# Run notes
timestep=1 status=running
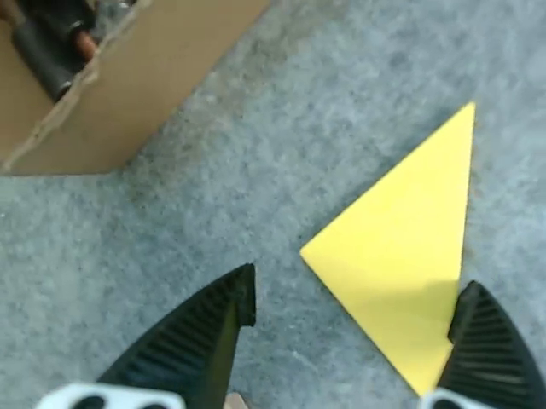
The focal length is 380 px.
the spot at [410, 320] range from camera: 12.5 cm
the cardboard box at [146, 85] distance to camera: 12.6 cm
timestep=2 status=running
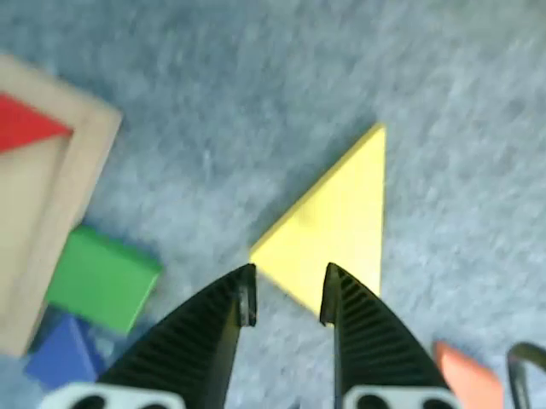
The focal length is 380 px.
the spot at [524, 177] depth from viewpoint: 14.0 cm
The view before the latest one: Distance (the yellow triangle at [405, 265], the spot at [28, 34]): 16.6 cm
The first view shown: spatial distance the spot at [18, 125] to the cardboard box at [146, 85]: 5.0 cm
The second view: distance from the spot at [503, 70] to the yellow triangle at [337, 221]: 7.4 cm
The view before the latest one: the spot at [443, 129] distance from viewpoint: 11.8 cm
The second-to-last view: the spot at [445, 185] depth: 11.8 cm
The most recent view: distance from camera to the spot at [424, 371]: 8.2 cm
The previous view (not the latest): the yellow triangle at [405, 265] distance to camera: 12.4 cm
